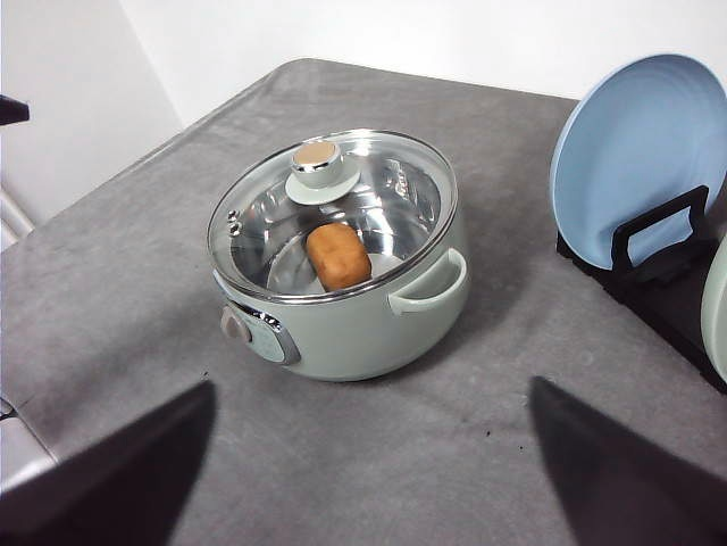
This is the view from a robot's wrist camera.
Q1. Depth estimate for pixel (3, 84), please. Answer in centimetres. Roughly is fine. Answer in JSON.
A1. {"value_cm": 124}

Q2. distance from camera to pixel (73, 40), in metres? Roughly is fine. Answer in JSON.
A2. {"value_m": 1.33}

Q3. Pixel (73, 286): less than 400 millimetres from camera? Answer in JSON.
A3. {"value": false}

